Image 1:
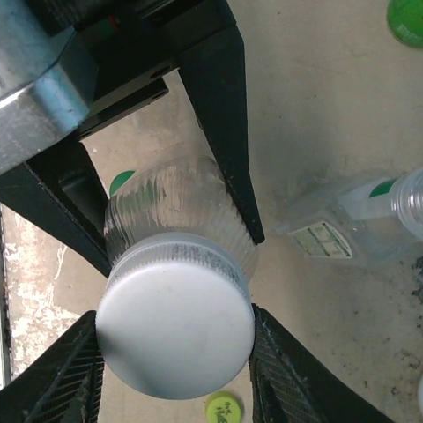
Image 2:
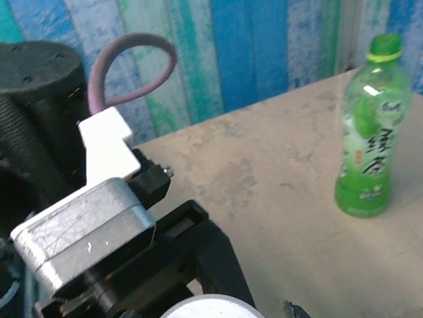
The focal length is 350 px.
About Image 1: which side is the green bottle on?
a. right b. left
a. right
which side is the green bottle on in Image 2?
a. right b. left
a. right
